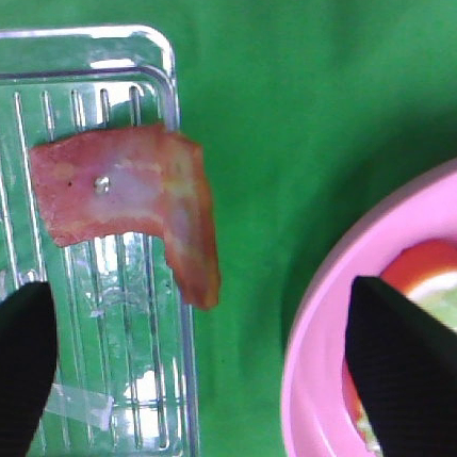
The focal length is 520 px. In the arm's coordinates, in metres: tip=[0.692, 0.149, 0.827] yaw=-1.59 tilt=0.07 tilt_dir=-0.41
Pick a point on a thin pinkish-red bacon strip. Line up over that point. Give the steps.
Thin pinkish-red bacon strip: at (131, 179)
Where the gripper would land: (196, 288)
Offset right in the picture ≈ -0.023 m
Offset up in the picture ≈ 0.005 m
Picture right, in the arm's axes = (cos(yaw), sin(yaw)) = (cos(-1.59), sin(-1.59)) = (-0.019, -1.000)
Picture up, in the arm's axes = (-sin(yaw), cos(yaw)) = (1.000, -0.019)
Move = offset right × picture right + offset up × picture up = -0.023 × (-0.019, -1.000) + 0.005 × (1.000, -0.019) = (0.005, 0.023) m
Goal = tip + move = (0.692, 0.149) + (0.005, 0.023) = (0.697, 0.172) m
Distance to move = √(0.005² + 0.023²) = 0.024 m
Lined up already (within 0.02 m)? 0.024 ≥ 0.02, so no
